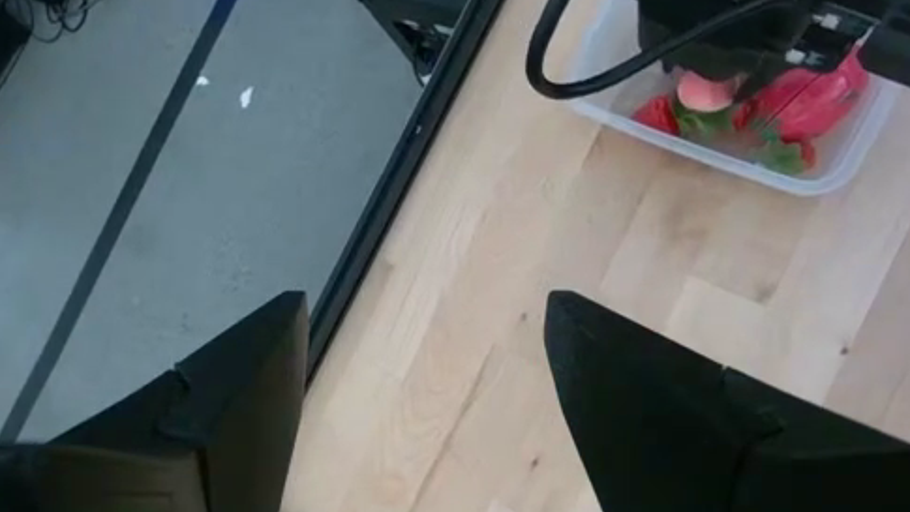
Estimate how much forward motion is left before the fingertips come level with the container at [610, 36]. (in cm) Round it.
33 cm
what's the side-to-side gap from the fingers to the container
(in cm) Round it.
15 cm right
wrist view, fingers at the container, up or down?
Up
